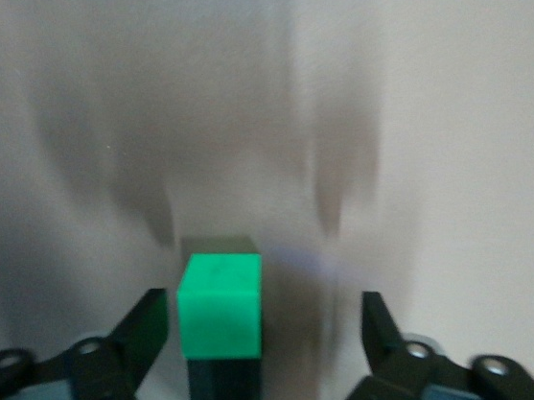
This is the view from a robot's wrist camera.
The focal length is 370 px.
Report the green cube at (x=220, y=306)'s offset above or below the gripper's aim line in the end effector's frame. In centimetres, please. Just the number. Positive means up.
+1.3
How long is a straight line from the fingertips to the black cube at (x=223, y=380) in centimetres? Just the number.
6.3
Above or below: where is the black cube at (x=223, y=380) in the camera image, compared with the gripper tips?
below
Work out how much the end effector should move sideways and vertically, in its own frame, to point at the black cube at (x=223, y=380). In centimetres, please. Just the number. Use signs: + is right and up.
-2.5, -5.0
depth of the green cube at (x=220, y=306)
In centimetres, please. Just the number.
14.5
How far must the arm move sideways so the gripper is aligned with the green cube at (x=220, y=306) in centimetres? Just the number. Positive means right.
-1.6
